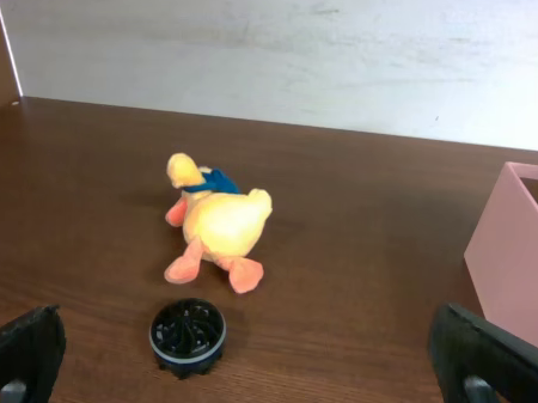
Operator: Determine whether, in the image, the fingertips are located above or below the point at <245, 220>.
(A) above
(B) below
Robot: B
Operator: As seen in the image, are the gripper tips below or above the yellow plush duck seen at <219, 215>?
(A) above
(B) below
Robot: B
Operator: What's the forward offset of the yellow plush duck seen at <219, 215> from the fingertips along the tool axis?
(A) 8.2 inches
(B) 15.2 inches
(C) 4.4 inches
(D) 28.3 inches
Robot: A
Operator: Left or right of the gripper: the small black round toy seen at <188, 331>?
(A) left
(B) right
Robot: A
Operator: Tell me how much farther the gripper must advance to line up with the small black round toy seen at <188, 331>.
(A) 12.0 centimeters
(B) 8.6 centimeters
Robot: A
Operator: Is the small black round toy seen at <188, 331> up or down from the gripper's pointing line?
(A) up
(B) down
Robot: B
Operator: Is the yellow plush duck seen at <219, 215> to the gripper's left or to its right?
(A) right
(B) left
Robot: B
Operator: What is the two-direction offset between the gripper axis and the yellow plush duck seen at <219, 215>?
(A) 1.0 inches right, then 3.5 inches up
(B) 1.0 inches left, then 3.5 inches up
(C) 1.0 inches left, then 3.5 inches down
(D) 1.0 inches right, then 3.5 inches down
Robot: C
